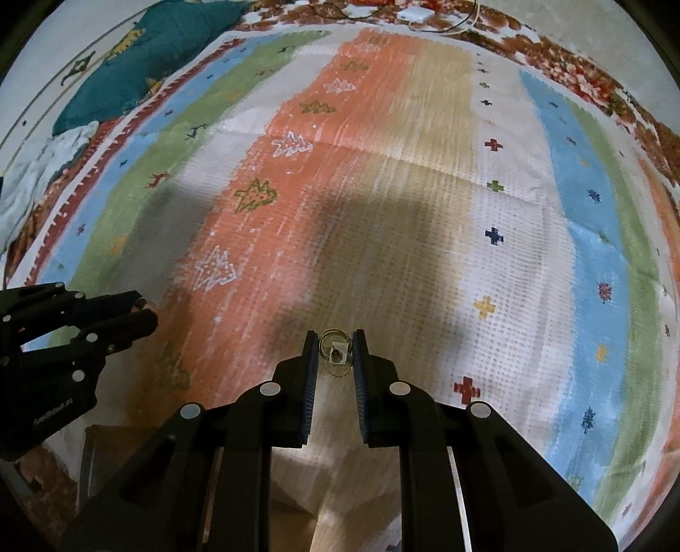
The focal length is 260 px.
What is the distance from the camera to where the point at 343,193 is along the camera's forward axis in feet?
0.65

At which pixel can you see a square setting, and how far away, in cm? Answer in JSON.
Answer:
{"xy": [335, 354], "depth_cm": 12.0}

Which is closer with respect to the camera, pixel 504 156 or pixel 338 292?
pixel 338 292

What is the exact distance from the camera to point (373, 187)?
7.81 inches

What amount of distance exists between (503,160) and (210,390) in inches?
12.66

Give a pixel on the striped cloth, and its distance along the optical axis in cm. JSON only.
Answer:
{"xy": [425, 212], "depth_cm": 18.7}

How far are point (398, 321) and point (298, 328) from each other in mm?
62

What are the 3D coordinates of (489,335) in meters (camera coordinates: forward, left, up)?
(0.150, -0.100, -0.038)

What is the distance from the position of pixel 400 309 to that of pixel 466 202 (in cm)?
10.6

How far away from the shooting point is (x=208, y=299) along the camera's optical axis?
0.17 meters

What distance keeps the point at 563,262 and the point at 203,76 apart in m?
0.60

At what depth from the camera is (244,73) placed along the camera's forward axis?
30.8 cm

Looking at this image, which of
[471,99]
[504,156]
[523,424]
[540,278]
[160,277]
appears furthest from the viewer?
[471,99]

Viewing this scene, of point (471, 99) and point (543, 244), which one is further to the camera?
point (471, 99)

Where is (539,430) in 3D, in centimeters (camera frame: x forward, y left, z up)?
(11.7, -14.0, -10.6)

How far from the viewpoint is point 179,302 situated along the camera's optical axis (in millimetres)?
172

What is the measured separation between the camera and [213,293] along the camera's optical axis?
0.17 m

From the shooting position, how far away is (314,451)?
0.434 ft

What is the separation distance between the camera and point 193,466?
4.5cm

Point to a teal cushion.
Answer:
[140,56]
